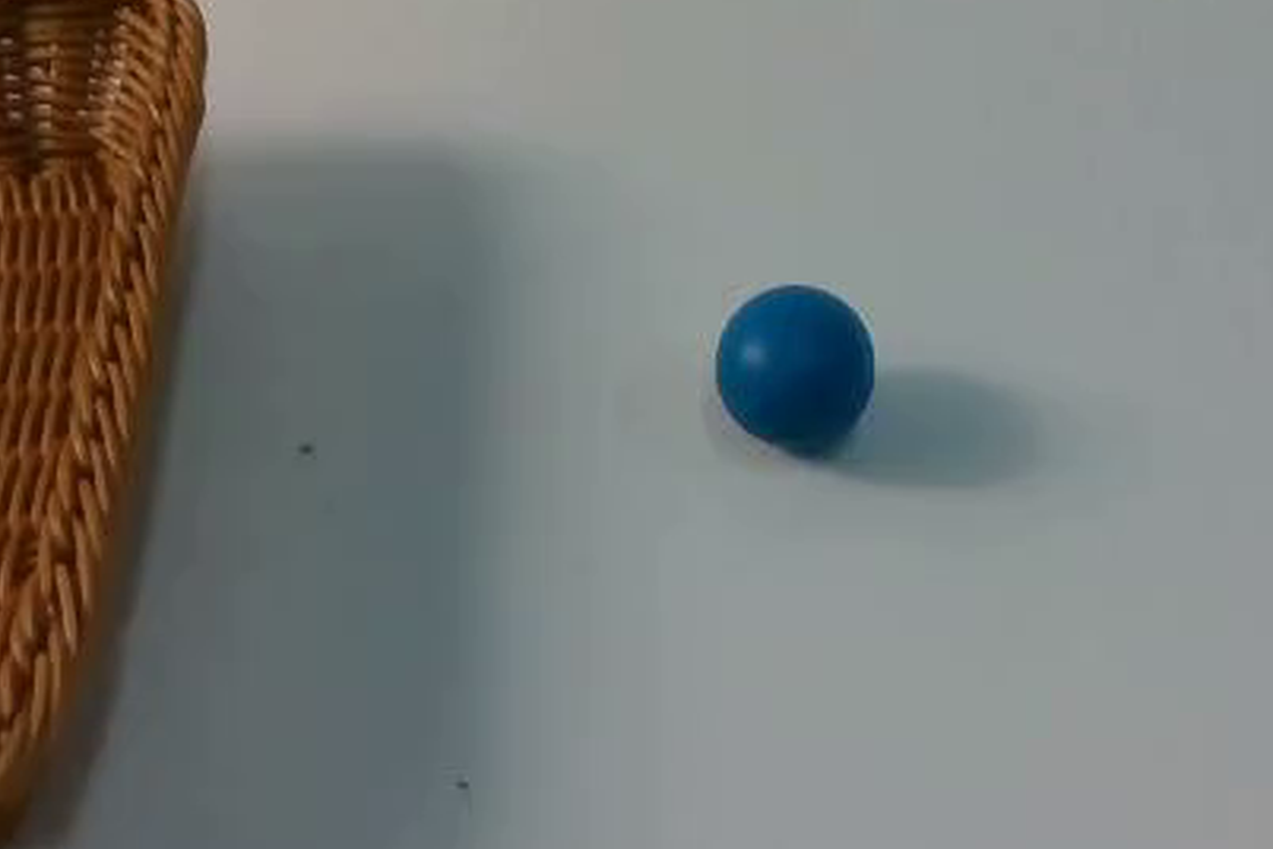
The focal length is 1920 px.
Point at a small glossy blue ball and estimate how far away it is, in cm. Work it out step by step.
Position in the image: (796, 369)
Edge pixels: (723, 331), (868, 403)
Size in the image = sqrt((868 - 723)^2 + (403 - 331)^2) = 162 px
Physical size ≈ 4.3 cm
Depth = focal length * physical size / size in the image = 1920 * 4.3 / 162 = 51.0 cm
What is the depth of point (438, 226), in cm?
59.0
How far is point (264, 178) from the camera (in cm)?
60.5
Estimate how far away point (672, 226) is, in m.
0.589
